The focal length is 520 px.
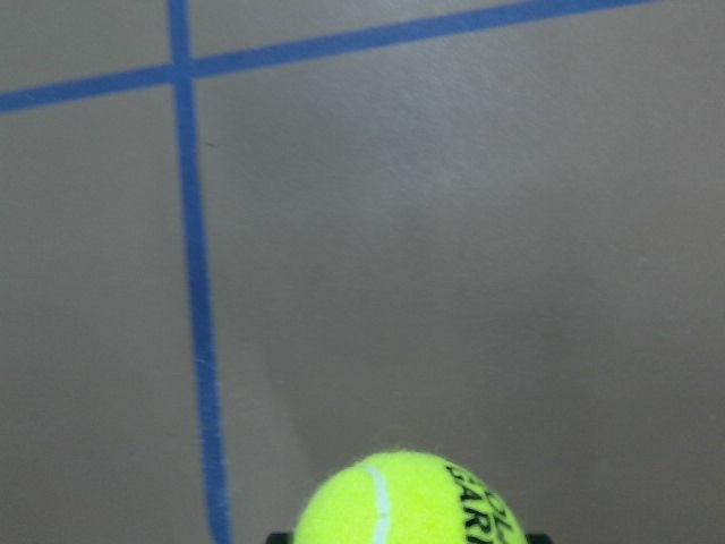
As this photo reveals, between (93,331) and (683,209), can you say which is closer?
(683,209)

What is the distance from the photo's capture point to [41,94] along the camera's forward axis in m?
0.257

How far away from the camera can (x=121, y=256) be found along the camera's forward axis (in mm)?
242

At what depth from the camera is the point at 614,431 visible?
0.209m

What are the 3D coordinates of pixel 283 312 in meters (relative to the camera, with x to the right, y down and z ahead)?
(-0.035, 0.019, 0.231)

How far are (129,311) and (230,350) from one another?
0.051 meters

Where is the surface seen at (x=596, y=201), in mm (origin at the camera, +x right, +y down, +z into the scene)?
(99, -29, 222)

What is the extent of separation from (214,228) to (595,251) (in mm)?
167

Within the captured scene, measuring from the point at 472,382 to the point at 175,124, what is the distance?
0.592 feet

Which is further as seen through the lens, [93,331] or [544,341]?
[93,331]

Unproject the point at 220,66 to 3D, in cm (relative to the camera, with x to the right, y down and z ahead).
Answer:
(-6.8, -9.7, 24.9)

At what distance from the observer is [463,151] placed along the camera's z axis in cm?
23.1

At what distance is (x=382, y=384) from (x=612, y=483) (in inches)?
3.88

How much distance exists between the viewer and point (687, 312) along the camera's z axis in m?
0.213

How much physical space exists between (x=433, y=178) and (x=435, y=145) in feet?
0.050

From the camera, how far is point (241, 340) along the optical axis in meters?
0.231

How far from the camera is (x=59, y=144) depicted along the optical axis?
0.253m

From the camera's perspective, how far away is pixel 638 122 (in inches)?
8.85

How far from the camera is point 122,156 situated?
0.248 metres

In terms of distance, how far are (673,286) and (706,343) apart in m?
0.026

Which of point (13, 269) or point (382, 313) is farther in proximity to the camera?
point (13, 269)
